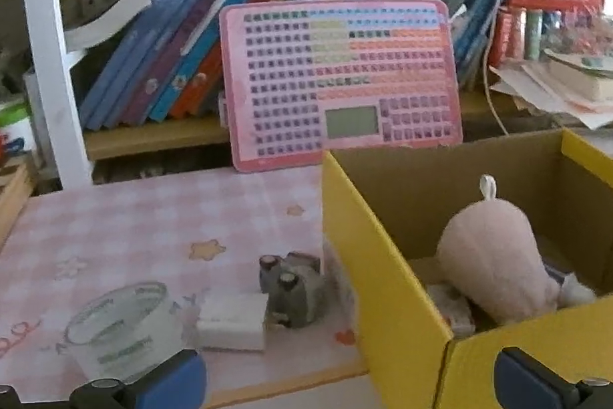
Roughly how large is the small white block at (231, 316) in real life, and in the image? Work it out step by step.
Real span: about 4.2 cm
Endpoints: (230, 351), (232, 294)
Span in the image = sqrt((232 - 230)^2 + (351 - 294)^2) = 57 px
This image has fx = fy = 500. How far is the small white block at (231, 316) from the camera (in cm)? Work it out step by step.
Depth = focal length * real span / span in the image = 500 * 4.2 / 57 = 36.8 cm
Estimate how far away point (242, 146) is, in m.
0.60
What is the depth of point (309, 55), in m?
0.61
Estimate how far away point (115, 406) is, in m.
0.08
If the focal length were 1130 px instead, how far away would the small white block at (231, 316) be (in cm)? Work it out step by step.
Depth = focal length * real span / span in the image = 1130 * 4.2 / 57 = 83.3 cm
